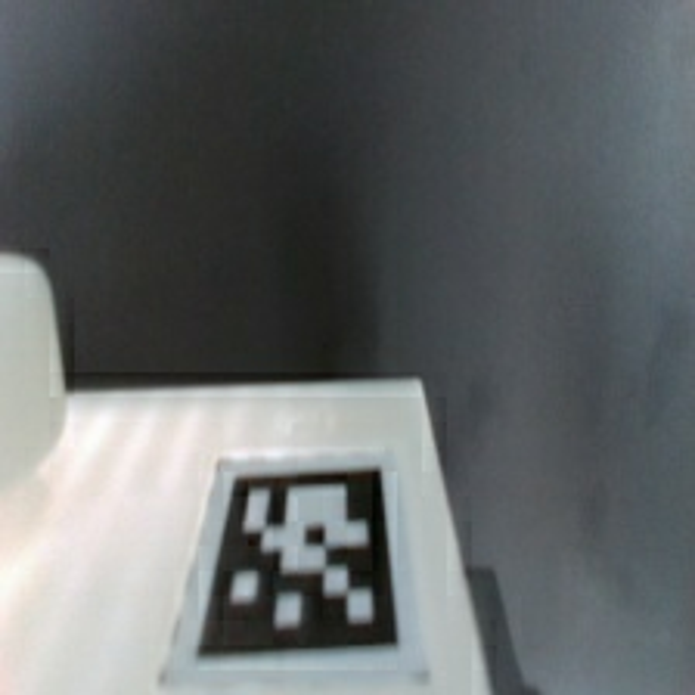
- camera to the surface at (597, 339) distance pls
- 9.7 centimeters, roughly.
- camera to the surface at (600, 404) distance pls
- 10.0 centimeters, roughly.
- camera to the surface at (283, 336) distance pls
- 9.5 centimeters, roughly.
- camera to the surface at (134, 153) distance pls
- 8.7 centimeters, roughly.
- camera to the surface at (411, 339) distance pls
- 9.6 centimeters, roughly.
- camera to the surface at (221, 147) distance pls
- 8.7 centimeters, roughly.
